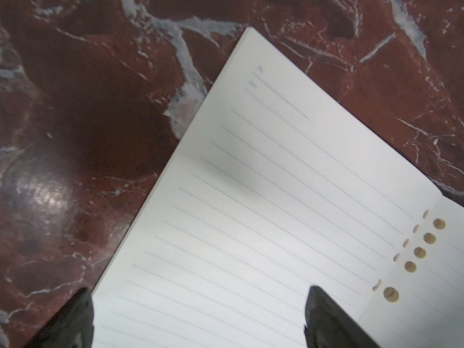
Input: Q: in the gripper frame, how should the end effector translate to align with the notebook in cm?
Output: right by 4.3 cm, up by 0.4 cm
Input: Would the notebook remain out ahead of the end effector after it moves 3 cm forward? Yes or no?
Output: yes
